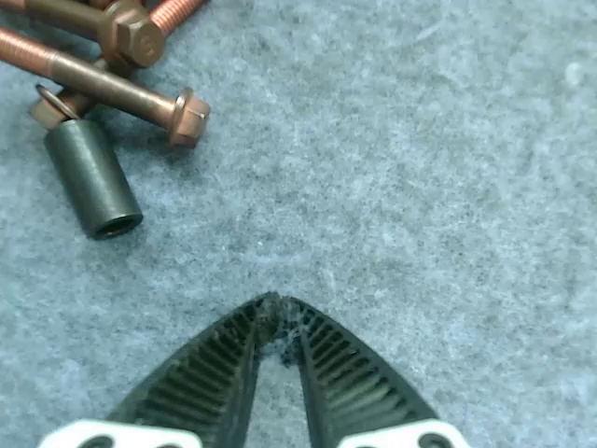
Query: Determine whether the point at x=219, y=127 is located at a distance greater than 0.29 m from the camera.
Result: No
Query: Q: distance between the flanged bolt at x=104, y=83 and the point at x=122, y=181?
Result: 0.030 m
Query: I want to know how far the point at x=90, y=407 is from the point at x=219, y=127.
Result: 0.099 m
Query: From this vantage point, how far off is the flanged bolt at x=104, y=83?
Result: 0.129 m
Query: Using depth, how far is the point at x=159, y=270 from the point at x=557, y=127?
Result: 0.145 m
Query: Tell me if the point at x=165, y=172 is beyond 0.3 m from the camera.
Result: No
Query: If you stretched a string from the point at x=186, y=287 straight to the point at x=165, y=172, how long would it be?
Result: 0.040 m
